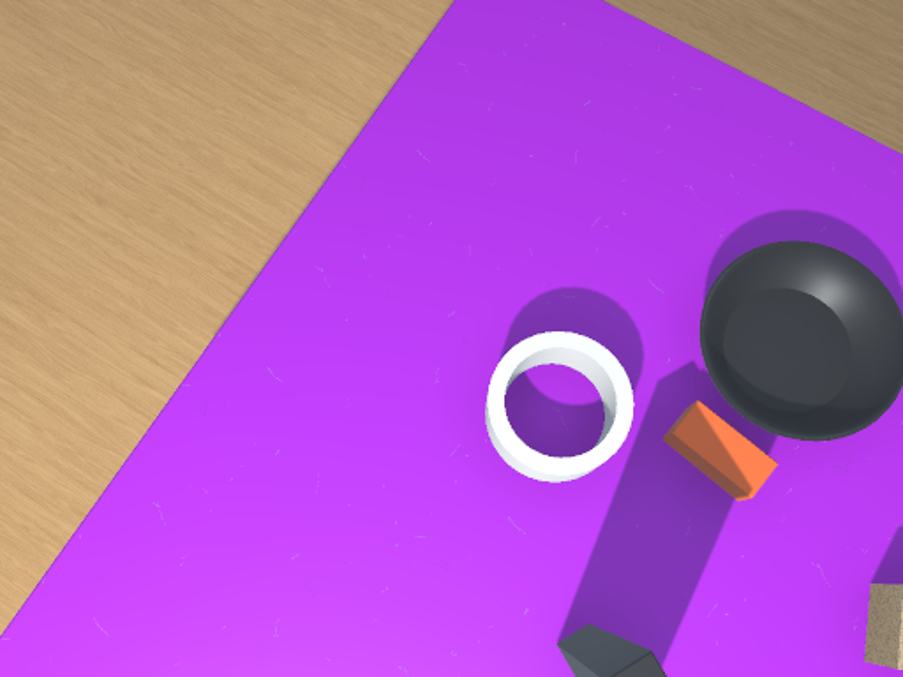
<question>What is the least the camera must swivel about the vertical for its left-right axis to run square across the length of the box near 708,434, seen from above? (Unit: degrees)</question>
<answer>48 deg</answer>
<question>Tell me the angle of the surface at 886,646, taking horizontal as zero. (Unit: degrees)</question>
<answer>90 deg</answer>
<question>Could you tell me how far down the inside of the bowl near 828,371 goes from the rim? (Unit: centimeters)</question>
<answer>3.1 cm</answer>
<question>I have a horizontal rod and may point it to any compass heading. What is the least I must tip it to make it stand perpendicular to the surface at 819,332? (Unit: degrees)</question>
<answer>90 deg</answer>
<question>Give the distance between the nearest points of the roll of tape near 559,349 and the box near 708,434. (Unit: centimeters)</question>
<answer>3.1 cm</answer>
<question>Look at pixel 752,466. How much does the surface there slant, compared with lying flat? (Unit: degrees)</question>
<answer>0 deg</answer>
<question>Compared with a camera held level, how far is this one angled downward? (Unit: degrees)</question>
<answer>75 deg</answer>
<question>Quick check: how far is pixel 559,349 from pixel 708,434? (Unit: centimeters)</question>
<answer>11.7 cm</answer>
